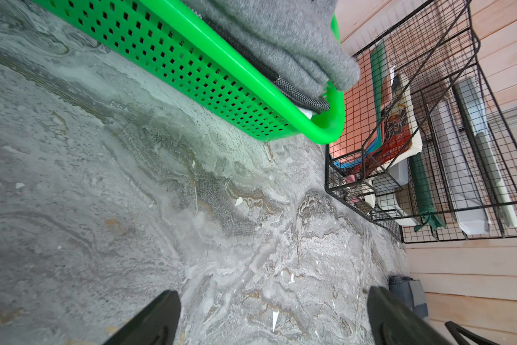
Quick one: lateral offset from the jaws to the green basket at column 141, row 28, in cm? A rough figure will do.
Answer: left 9
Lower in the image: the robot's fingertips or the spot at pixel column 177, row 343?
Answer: the spot at pixel column 177, row 343
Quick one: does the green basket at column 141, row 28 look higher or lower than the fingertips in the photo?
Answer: higher
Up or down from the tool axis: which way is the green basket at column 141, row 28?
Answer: up
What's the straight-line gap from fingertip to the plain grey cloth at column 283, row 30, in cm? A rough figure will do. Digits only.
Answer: 17
